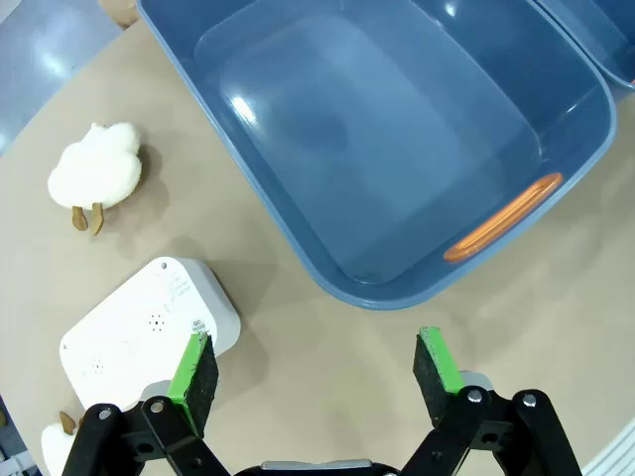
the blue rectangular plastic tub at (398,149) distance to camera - 24.8 centimetres
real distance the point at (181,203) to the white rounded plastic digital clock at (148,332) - 10.5 centimetres
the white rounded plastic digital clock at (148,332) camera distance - 20.8 centimetres
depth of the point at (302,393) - 24.0 centimetres
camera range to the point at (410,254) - 23.8 centimetres
